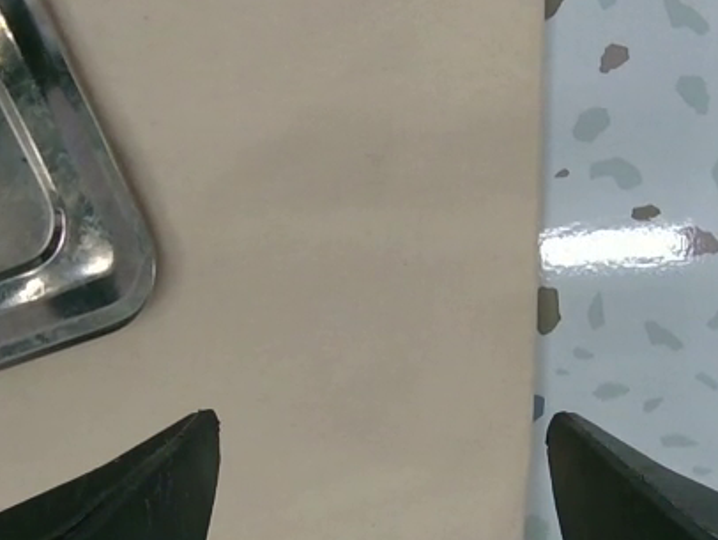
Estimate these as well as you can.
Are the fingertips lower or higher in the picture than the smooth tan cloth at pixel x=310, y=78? Lower
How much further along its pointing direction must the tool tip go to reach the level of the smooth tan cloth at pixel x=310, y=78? 15.9 centimetres
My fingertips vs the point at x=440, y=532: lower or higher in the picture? Higher
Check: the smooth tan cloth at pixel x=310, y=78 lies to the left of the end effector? Yes
